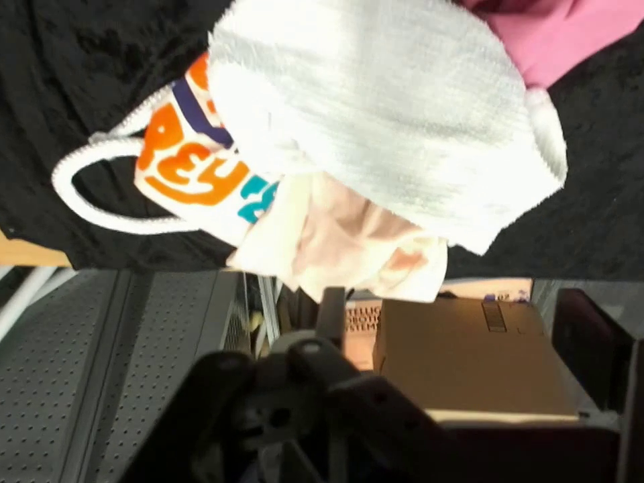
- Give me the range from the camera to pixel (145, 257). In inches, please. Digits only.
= 20.0
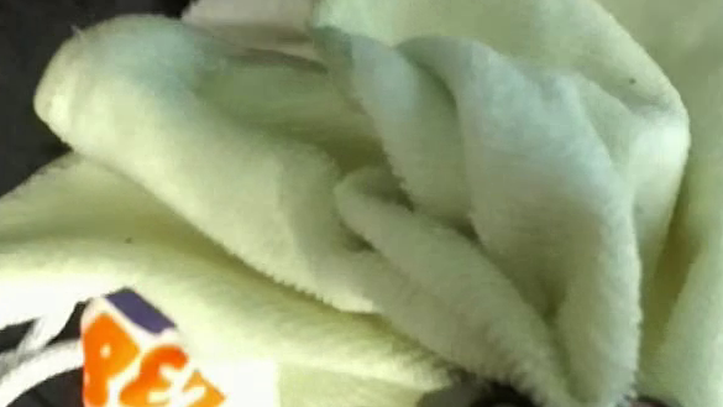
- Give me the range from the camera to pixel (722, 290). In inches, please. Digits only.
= 6.0
